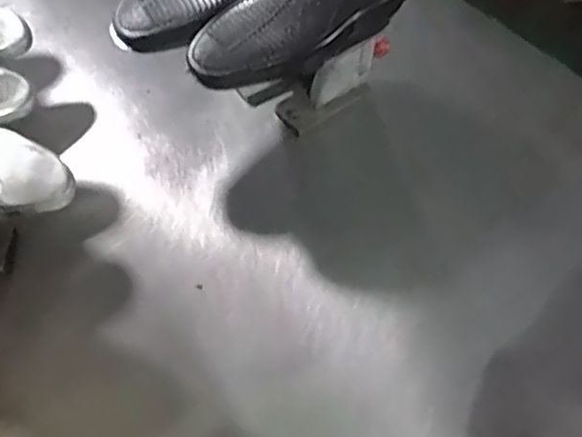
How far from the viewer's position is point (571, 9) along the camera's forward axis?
188.8 cm

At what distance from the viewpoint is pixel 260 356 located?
2.164 ft

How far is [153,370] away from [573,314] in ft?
1.551

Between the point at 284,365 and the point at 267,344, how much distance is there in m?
0.029

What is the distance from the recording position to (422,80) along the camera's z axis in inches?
32.69

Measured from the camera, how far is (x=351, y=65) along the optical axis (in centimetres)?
78.0

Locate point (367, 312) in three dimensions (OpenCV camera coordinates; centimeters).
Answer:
(8.7, 10.8, 69.1)

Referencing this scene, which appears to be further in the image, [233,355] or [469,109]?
[469,109]

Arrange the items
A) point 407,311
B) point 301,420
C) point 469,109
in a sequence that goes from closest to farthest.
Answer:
point 301,420 < point 407,311 < point 469,109

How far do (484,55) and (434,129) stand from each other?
0.430 ft

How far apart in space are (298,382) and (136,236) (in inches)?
10.15

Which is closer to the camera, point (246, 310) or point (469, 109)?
point (246, 310)

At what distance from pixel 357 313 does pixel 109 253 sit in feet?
0.988

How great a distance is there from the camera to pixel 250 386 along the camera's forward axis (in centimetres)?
64.8

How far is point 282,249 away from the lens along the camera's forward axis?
2.378ft

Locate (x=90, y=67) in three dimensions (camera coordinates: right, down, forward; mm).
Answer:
(-287, -216, 834)

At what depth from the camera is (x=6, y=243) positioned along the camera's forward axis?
27.35 inches

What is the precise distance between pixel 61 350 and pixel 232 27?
40.0 cm

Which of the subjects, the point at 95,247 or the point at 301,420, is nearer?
the point at 301,420

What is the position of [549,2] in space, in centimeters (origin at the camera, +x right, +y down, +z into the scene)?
(81.5, -68.4, 190.9)

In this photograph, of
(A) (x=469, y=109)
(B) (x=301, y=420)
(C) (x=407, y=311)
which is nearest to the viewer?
(B) (x=301, y=420)

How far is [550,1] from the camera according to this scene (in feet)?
6.256

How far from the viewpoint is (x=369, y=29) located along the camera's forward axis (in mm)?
702
